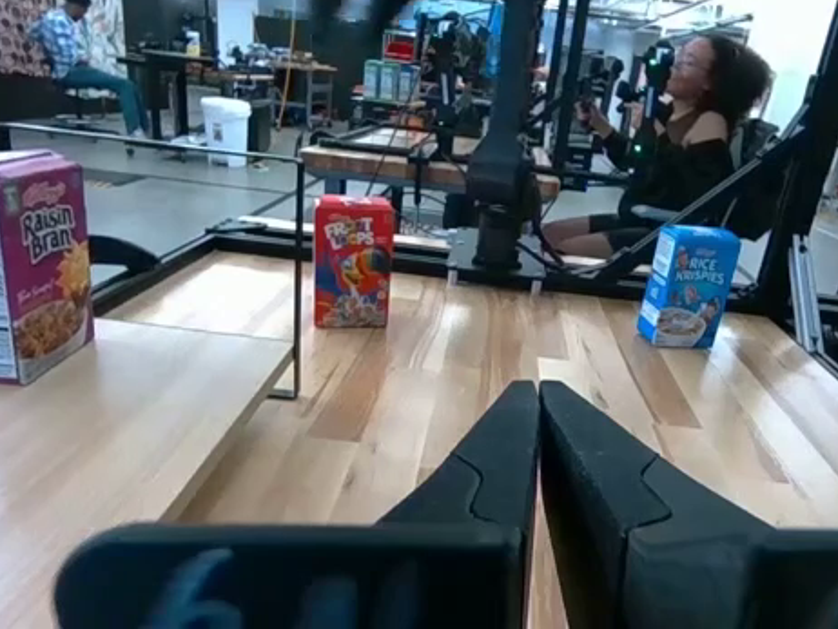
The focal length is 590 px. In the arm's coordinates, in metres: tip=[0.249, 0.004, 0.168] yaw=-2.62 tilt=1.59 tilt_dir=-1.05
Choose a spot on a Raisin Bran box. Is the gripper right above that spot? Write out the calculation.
Raisin Bran box: pixel (0, 200)
Going straight down, the gripper lands: below the image
Offset right in the image ≈ -0.270 m
Offset up in the image ≈ 0.211 m
Image right, in the arm's axes = (cos(yaw), sin(yaw)) = (cos(-2.62), sin(-2.62)) = (-0.867, -0.498)
Image up, in the arm's axes = (-sin(yaw), cos(yaw)) = (0.498, -0.867)
Move = offset right · image right + offset up · image up = -0.270 · (-0.867, -0.498) + 0.211 · (0.498, -0.867) = (0.339, -0.048) m
New position = tip + move = (0.249, 0.004) + (0.339, -0.048) = (0.588, -0.044) m
Distance to move = √(0.339² + (-0.048)²) = 0.342 m
Lined up (within 0.02 m)? 0.342 ≥ 0.02, so no
